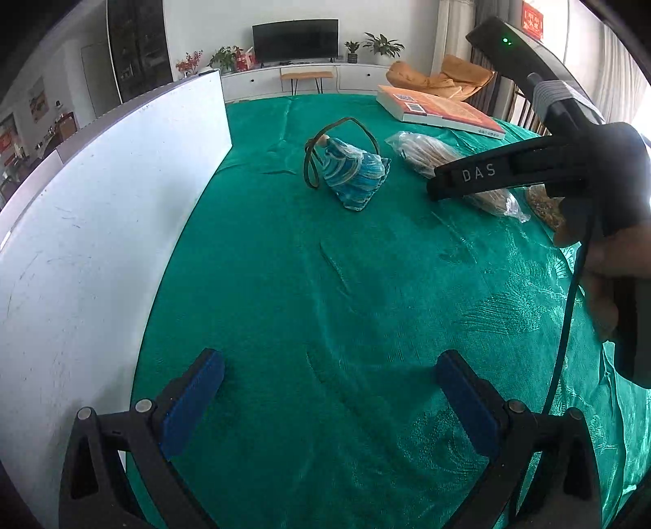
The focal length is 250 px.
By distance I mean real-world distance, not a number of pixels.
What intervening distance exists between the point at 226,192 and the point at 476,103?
278.8 cm

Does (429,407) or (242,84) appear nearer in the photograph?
(429,407)

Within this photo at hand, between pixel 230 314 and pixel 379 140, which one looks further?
pixel 379 140

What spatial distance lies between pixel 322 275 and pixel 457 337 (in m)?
0.081

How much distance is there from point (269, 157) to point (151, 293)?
6.67 inches

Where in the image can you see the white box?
[101, 224]

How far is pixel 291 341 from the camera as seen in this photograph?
0.116 metres

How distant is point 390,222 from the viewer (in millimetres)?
165

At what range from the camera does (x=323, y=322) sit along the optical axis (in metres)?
0.123

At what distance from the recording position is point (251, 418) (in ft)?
0.307

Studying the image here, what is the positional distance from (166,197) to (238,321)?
101mm

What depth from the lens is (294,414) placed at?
0.315 feet

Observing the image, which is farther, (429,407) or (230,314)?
(230,314)

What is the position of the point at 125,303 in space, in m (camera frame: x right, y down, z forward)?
(-0.108, 0.013, 0.100)

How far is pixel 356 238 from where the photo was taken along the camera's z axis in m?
0.156

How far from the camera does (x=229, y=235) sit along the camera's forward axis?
0.517ft

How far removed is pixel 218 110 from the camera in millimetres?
195

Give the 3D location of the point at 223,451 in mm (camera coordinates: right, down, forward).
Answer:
(-46, 74, 83)
